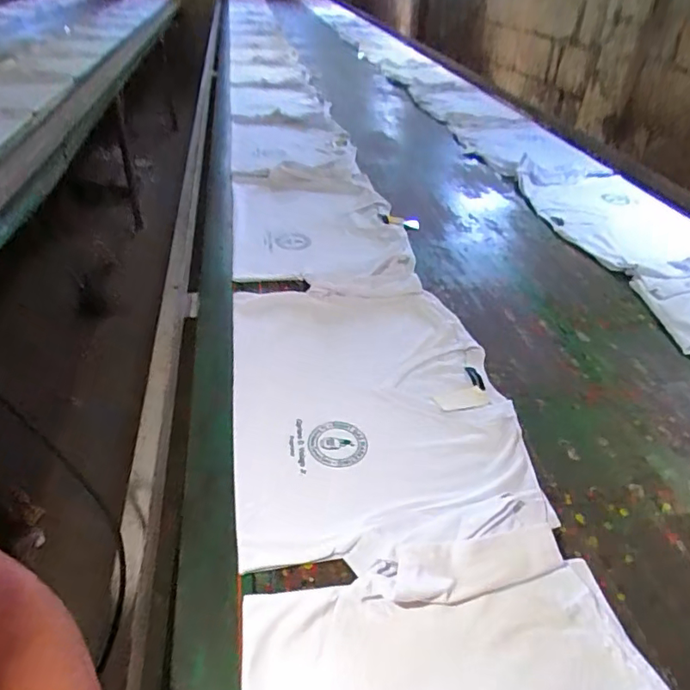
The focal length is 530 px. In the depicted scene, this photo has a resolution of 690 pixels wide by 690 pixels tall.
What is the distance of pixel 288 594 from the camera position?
0.506 meters

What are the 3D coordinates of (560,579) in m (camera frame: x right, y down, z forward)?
(0.217, 0.236, 0.532)

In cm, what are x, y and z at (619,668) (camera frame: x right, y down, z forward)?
(24.3, 28.7, 46.8)

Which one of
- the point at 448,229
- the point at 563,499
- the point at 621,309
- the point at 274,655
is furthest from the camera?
the point at 448,229

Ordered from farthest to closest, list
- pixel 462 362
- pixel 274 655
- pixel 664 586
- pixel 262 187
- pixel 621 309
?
1. pixel 262 187
2. pixel 621 309
3. pixel 462 362
4. pixel 664 586
5. pixel 274 655

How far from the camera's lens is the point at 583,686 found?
459 mm

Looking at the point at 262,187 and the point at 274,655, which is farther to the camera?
the point at 262,187

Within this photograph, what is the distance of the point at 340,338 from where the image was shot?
872 millimetres

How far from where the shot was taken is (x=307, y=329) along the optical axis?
88.6 cm

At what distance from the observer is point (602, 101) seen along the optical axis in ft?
6.743

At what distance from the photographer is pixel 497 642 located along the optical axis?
487 mm

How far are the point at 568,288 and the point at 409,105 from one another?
1267 millimetres

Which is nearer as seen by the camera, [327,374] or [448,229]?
[327,374]

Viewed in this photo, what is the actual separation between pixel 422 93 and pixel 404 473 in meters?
1.890

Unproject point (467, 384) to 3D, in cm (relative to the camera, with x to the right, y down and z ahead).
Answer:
(17.7, 5.7, 76.4)

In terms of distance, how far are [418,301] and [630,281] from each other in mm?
440

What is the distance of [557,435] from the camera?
698 millimetres

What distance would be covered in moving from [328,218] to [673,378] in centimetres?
78.3

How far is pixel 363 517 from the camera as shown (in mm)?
576

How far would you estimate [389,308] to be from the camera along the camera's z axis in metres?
0.911

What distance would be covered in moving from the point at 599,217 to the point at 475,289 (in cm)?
51.1

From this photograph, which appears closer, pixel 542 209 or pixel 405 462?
pixel 405 462

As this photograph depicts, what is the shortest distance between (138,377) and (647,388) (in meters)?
1.678
